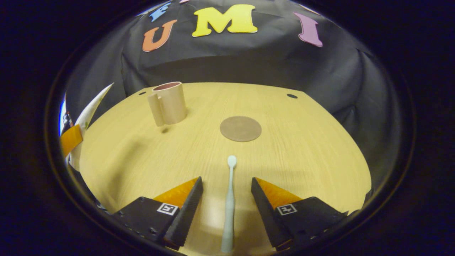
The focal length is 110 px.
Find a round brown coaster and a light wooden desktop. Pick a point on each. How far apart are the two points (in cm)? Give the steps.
Round brown coaster: at (240, 128), depth ≈ 24.4 cm
Light wooden desktop: at (302, 149), depth ≈ 19.2 cm
Gap in the image plane ≈ 13.1 cm
Depth gap = 24.4 - 19.2 = 5.2 cm
Total distance = sqrt(gap in the image plane^2 + depth gap^2) = sqrt(13.1^2 + 5.2^2) = 14.1 cm
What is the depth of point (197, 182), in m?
0.122
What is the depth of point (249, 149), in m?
0.197
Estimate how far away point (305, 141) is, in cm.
21.2
